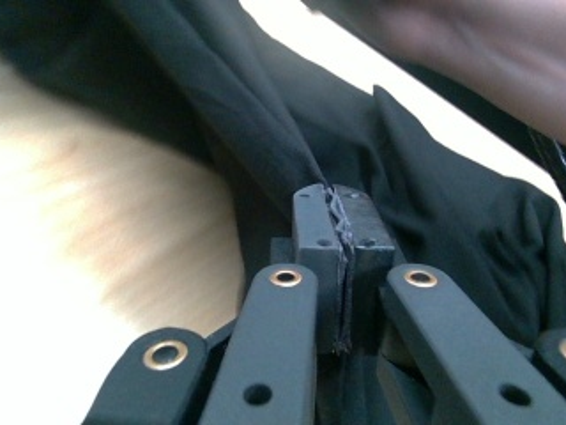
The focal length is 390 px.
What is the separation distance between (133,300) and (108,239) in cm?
3.9

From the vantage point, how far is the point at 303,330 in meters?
0.062

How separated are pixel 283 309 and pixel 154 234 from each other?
17.3cm

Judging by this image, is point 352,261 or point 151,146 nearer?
point 352,261

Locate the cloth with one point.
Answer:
[269, 144]

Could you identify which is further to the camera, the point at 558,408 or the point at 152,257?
the point at 152,257

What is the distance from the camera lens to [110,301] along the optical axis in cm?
19.0

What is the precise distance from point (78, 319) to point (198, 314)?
0.183ft

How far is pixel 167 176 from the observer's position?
256 mm

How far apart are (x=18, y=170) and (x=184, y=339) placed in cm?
21.3

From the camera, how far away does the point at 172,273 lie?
8.32 inches

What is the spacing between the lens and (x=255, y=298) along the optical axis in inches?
2.77

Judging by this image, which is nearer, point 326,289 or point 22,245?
point 326,289

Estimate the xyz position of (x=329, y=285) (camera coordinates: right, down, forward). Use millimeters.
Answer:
(11, 16, 86)

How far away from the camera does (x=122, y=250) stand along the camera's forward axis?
0.210m

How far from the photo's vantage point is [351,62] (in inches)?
18.37

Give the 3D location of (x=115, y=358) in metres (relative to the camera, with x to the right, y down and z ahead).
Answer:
(-0.076, 0.066, 0.174)

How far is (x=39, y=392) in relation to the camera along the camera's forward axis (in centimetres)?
15.7
